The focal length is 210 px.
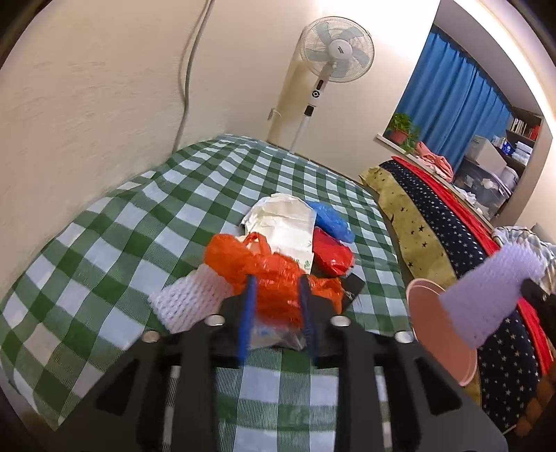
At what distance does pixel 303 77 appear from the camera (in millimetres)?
1233

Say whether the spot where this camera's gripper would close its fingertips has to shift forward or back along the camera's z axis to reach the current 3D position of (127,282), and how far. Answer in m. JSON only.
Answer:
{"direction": "forward", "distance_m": 0.020}

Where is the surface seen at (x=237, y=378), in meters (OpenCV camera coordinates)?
(-0.032, 0.120, 0.136)

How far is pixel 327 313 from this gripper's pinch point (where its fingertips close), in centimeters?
5.0

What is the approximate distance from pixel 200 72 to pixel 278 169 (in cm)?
28.6

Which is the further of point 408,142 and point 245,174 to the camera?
point 408,142

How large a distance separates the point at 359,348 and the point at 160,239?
20.7 centimetres

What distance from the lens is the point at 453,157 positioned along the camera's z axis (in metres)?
1.778

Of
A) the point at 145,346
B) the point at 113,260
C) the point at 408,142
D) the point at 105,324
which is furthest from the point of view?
the point at 408,142

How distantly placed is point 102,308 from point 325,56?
1.343 m

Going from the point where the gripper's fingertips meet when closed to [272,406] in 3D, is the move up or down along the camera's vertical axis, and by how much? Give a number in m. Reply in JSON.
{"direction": "down", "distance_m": 0.106}

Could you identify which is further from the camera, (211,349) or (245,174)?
(245,174)

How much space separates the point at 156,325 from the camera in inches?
5.44

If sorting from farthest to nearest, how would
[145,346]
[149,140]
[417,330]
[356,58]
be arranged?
1. [356,58]
2. [417,330]
3. [149,140]
4. [145,346]

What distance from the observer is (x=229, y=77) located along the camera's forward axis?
42.0 centimetres

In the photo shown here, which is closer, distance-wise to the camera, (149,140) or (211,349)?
(211,349)

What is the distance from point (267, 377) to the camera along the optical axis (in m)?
0.146

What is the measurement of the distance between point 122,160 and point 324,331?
311mm

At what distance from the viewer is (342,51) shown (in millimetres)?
821

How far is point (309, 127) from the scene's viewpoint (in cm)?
142.4

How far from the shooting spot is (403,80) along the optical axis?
1.086 metres

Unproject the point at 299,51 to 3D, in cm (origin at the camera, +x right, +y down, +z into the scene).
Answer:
(12.8, -103.8, 94.9)

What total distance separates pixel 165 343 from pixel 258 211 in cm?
22.5

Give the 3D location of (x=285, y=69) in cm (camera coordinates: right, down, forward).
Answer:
(4.3, -86.5, 94.0)

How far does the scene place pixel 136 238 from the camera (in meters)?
0.184

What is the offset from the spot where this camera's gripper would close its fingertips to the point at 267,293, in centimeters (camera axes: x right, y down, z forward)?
(-0.7, 0.9, 0.6)

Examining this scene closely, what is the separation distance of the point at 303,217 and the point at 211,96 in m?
0.345
